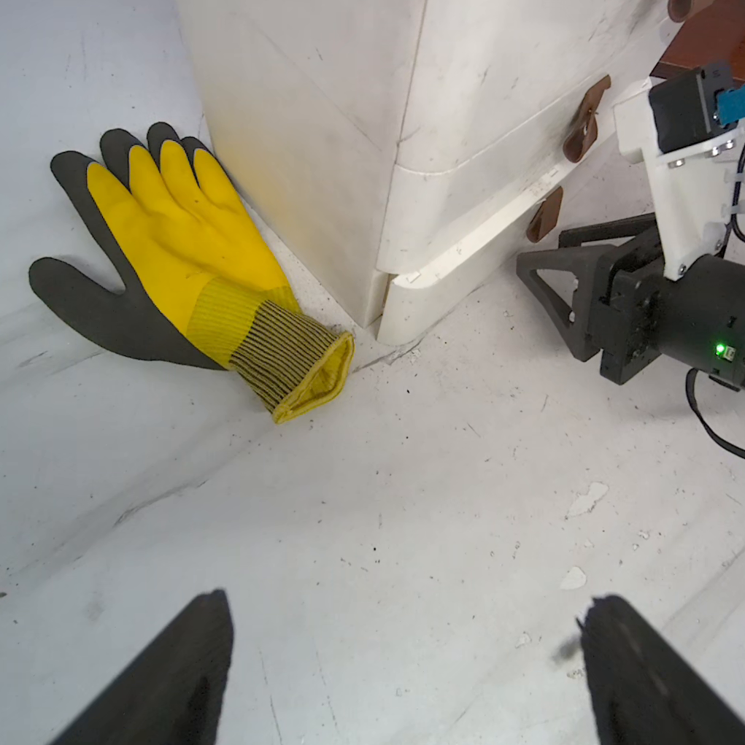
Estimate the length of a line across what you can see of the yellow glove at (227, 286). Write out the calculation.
Actual size ≈ 23.4 cm
Opposite edges: (108, 132), (319, 405)
Apparent size = sqrt((319 - 108)^2 + (405 - 132)^2) = 345 px
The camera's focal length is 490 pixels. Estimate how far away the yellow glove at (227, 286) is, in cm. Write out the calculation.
Distance from the camera = focal length * actual size / apparent size = 490 * 23.4 / 345 = 33.2 cm
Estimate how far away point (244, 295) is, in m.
0.297
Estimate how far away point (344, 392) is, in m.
0.321
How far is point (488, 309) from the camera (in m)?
0.363
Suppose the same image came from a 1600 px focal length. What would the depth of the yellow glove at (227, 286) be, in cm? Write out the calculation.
Distance from the camera = focal length * actual size / apparent size = 1600 * 23.4 / 345 = 108.5 cm
